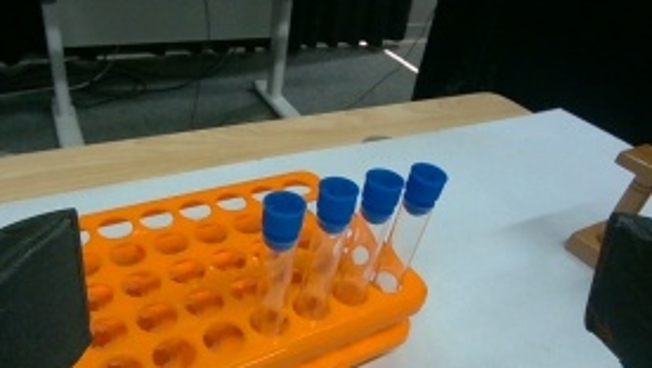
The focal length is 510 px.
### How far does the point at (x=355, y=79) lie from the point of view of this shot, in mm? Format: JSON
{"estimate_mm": 2304}

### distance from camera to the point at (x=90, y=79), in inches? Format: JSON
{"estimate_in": 73.8}

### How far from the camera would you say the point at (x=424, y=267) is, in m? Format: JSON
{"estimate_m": 0.354}

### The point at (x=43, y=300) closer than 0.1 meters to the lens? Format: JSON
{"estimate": true}

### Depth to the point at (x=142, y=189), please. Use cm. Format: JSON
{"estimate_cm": 37.4}

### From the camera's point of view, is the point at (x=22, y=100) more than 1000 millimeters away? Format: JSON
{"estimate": true}

